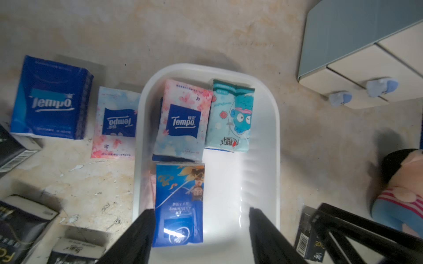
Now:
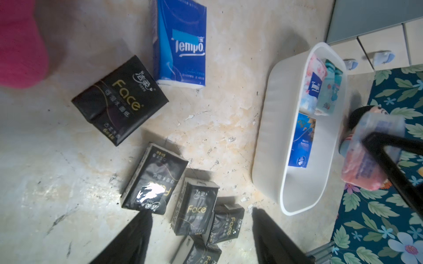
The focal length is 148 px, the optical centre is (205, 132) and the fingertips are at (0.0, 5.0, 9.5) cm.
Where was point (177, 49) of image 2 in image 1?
[34, 105]
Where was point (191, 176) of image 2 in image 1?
[75, 236]
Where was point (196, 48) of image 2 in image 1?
[61, 104]
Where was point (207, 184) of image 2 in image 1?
[81, 252]
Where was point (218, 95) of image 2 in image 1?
[119, 144]
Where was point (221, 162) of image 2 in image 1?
[125, 221]
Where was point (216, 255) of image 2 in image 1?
out of view
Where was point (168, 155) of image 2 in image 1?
[18, 211]
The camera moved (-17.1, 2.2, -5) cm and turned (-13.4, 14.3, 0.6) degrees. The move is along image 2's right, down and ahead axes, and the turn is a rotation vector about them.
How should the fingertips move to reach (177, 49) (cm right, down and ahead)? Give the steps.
In image 1: (34, 105)
Lens distortion: small
Corrected for the turn = (34, 105) rotated by (13.4, -14.3, -0.6) degrees = (-121, 46)
Disparity in x = -121 − 177 = -298 px
Pixels from centre = -121 − 205 = -326 px
Depth = (focal length × move right − pixels from centre × move ahead) ÷ disparity = (148 × (-17.1) − (-326) × (-5)) ÷ (-298) = (-2530.8 − 1630) ÷ (-298) = -4160.8 ÷ (-298) = 14.0 cm
Right of the camera ≈ -2.6 cm
Down from the camera ≈ -7.4 cm
Offset = (right, down, depth) − fingertips = (-2.6, -7.4, 14.0) − (0.0, 5.0, 9.5) = (-2.6, -12.4, 4.5) cm
Is that point where the fingertips would close? no
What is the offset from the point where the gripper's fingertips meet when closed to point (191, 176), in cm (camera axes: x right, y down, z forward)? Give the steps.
In image 1: (75, 236)
Lens distortion: small
Corrected for the turn = (75, 236) rotated by (13.4, -14.3, -0.6) degrees = (20, 213)
Disparity in x = 20 − 191 = -171 px
Pixels from centre = 20 − 205 = -185 px
Depth = (focal length × move right − pixels from centre × move ahead) ÷ disparity = (148 × (-17.1) − (-185) × (-5)) ÷ (-171) = (-2530.8 − 925) ÷ (-171) = -3455.8 ÷ (-171) = 20.2 cm
Right of the camera ≈ -1.9 cm
Down from the camera ≈ 5.6 cm
Offset = (right, down, depth) − fingertips = (-1.9, 5.6, 20.2) − (0.0, 5.0, 9.5) = (-1.9, 0.6, 10.7) cm
Is that point where the fingertips would close? no
